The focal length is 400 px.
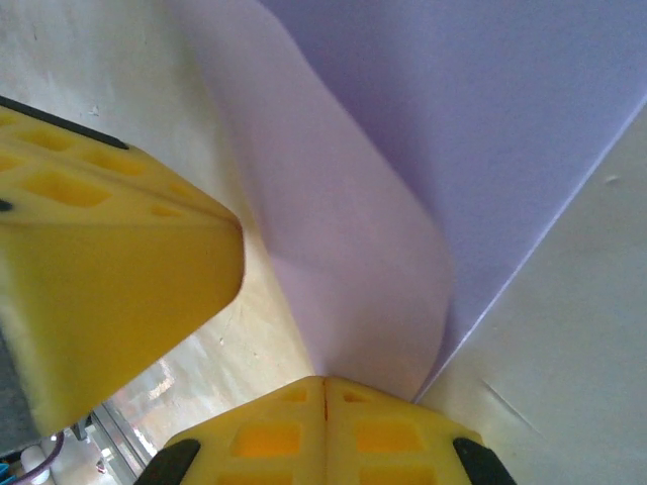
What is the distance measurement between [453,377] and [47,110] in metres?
0.200

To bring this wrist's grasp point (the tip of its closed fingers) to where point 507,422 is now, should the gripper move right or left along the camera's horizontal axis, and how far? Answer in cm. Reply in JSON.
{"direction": "right", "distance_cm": 2.9}

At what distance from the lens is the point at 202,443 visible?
0.206 feet

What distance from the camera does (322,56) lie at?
69 millimetres

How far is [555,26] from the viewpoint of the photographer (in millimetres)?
46

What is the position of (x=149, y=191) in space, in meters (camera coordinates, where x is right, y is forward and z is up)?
(-0.031, 0.071, 0.010)

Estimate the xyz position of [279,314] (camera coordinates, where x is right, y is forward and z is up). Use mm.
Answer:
(-11, 99, -17)

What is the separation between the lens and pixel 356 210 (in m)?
0.074

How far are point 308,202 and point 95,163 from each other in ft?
0.142

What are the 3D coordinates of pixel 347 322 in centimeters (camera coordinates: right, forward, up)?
(0.5, 8.3, -1.6)

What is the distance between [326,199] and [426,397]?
42 mm

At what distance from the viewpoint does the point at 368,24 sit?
6.2 cm

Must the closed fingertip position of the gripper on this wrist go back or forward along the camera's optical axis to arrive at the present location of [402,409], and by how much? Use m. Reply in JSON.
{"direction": "back", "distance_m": 0.020}

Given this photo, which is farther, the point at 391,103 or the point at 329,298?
the point at 329,298

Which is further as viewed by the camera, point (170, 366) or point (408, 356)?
point (170, 366)

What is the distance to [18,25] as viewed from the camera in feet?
0.557

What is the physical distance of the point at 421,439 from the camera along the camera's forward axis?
0.213 feet

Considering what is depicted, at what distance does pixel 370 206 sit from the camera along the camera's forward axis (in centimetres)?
7.1

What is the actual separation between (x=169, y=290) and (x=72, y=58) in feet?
0.413

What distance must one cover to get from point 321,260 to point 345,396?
1.10 inches

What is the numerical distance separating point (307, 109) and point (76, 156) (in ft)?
0.146

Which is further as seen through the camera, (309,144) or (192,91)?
(192,91)

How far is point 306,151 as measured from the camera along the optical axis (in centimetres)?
7.8

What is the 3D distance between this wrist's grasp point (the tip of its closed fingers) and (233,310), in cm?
3.7

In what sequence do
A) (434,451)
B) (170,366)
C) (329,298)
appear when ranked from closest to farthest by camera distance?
(434,451), (329,298), (170,366)

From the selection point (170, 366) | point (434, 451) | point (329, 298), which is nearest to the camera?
point (434, 451)

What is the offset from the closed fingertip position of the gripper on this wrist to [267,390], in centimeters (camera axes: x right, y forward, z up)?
(-1.7, 2.0, -0.6)
